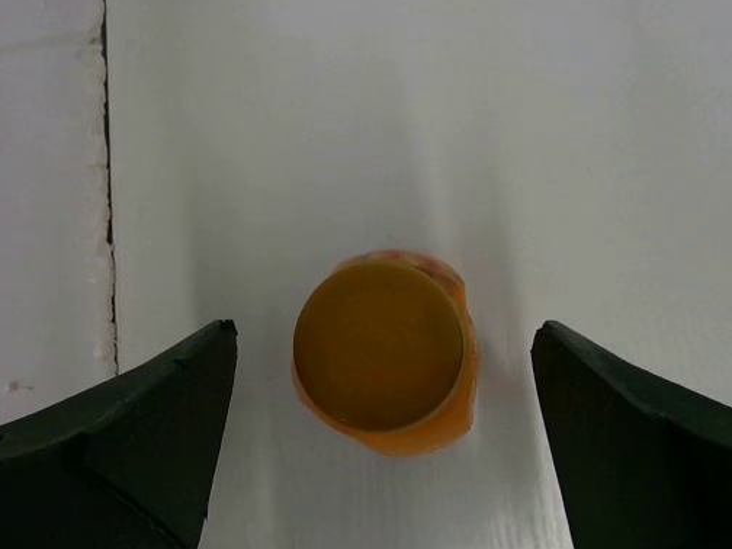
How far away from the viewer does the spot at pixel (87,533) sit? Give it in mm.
roughly 81 mm
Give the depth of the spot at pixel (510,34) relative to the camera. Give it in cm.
roughly 25.6 cm
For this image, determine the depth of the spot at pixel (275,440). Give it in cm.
roughly 23.9 cm
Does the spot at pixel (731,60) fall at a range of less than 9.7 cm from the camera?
no
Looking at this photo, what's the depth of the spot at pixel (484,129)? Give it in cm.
roughly 25.0 cm
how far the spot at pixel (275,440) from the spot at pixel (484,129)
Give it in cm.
roughly 16.1 cm
